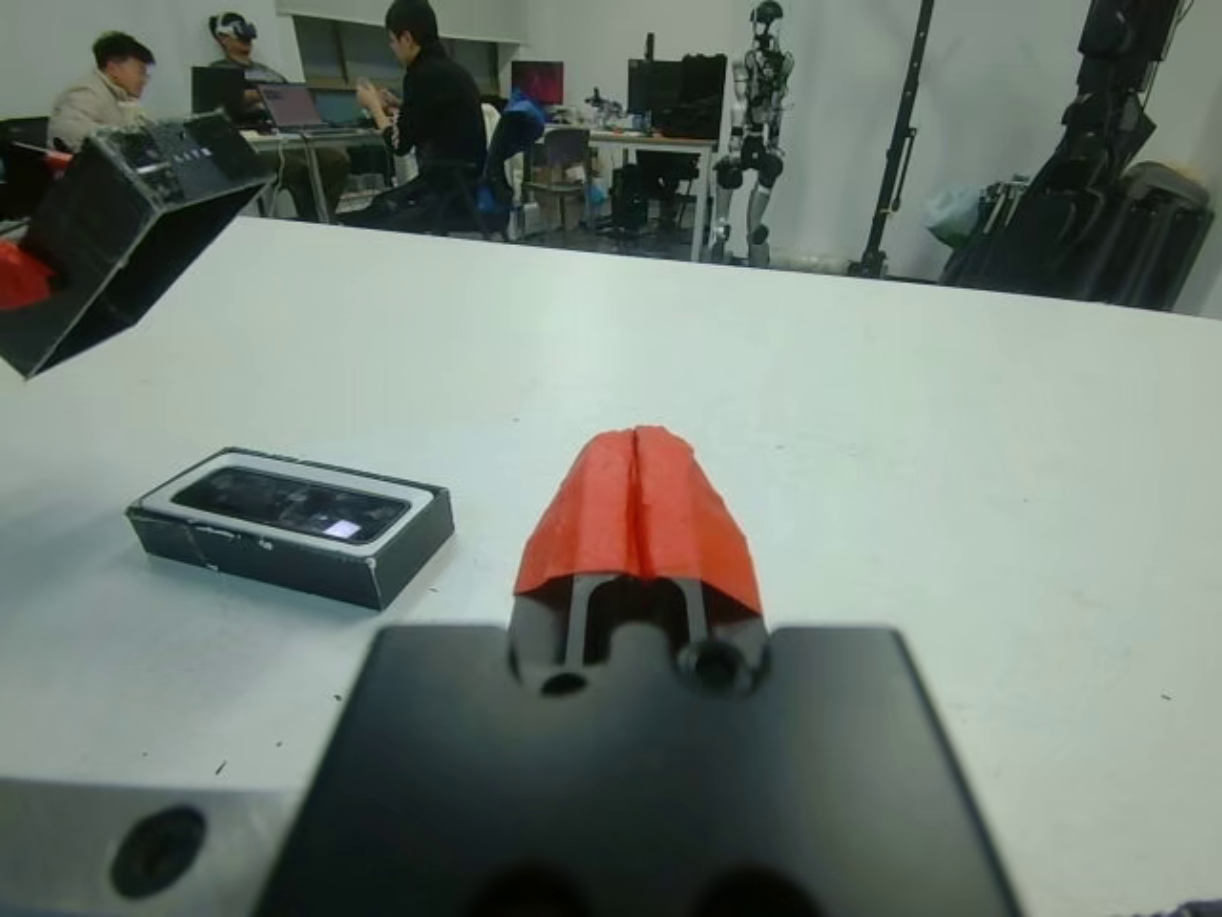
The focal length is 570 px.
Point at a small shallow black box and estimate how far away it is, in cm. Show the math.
Position in the image: (277, 520)
Opposite edges: (143, 497), (433, 552)
Apparent size = √((433 - 143)² + (552 - 497)²) = 295 px
Physical size ≈ 10.6 cm
Depth = focal length × physical size / apparent size = 570 × 10.6 / 295 = 20.5 cm
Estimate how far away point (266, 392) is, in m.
0.336
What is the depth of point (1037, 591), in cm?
21.7
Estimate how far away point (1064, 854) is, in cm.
13.8
